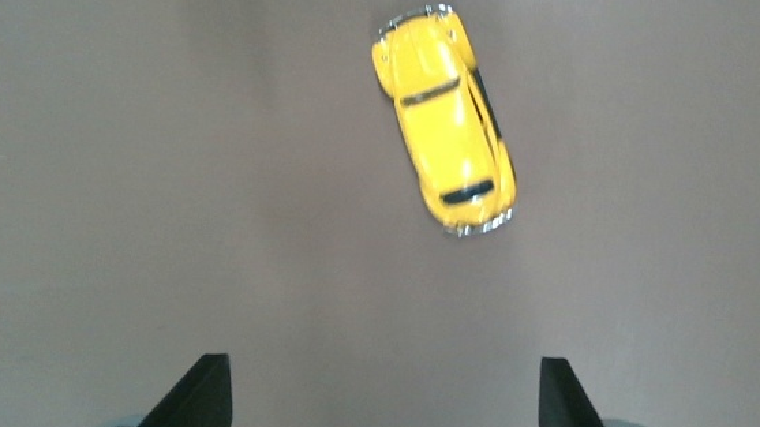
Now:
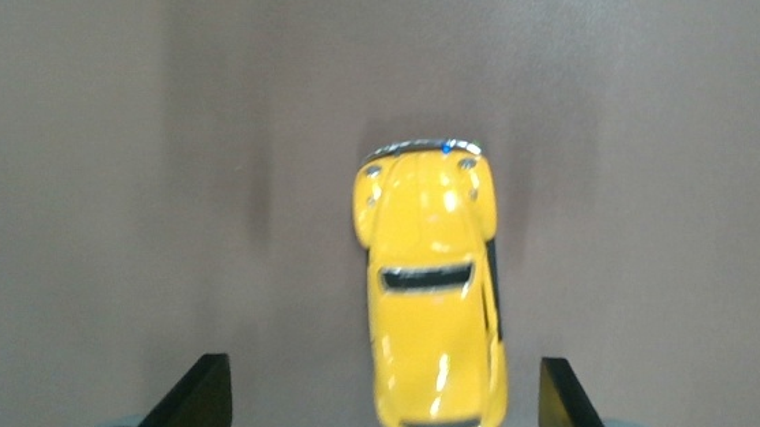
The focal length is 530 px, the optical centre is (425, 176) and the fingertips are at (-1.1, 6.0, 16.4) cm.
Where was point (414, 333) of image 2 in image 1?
[431, 127]
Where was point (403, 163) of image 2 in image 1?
[399, 30]
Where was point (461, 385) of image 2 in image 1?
[472, 155]
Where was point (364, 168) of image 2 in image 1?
[375, 37]
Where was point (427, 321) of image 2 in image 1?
[437, 117]
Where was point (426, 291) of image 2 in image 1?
[431, 100]
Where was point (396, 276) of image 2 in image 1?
[411, 98]
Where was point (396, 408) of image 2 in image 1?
[433, 182]
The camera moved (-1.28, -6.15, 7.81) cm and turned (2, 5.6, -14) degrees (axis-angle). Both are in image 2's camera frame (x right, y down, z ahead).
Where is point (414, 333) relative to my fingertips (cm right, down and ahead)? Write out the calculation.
Match in image 1: (431, 127)
Lens distortion: small
Without the rotation = (431, 127) rotated by (-2, -5.6, 14) degrees = (389, 142)
Disparity in y = 142 - 333 = -191 px
Pixels from centre = 142 - 176 = -34 px
Depth = (focal length * move down - pixels from centre * move ahead) / disparity = (530 * (-6.15) - (-34) * 7.81) / (-191) = (-3259.5 - (-265.54)) / (-191) = -2993.96 / (-191) = 15.7 cm
Right of the camera = (x - centre x) * depth / focal length = (414 - 425) * 15.7 / 530 = -0.3 cm
Down from the camera = (y - centre y) * depth / focal length = (333 - 176) * 15.7 / 530 = 4.7 cm
Offset = (right, down, depth) - fingertips = (-0.3, 4.7, 15.7) - (-1.1, 6.0, 16.4) = (0.8, -1.3, -0.7) cm
Is that point where the fingertips would close? maybe
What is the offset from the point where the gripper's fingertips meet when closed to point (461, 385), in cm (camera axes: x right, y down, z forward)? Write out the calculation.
Match in image 1: (472, 155)
Lens distortion: small
Without the rotation = (472, 155) rotated by (-2, -5.6, 14) degrees = (422, 179)
Disparity in y = 179 - 385 = -206 px
Pixels from centre = 179 - 176 = 3 px
Depth = (focal length * move down - pixels from centre * move ahead) / disparity = (530 * (-6.15) - 3 * 7.81) / (-206) = (-3259.5 - 23.43) / (-206) = -3282.93 / (-206) = 15.9 cm
Right of the camera = (x - centre x) * depth / focal length = (461 - 425) * 15.9 / 530 = 1.1 cm
Down from the camera = (y - centre y) * depth / focal length = (385 - 176) * 15.9 / 530 = 6.3 cm
Offset = (right, down, depth) - fingertips = (1.1, 6.3, 15.9) - (-1.1, 6.0, 16.4) = (2.2, 0.3, -0.5) cm
Is that point where the fingertips would close? maybe
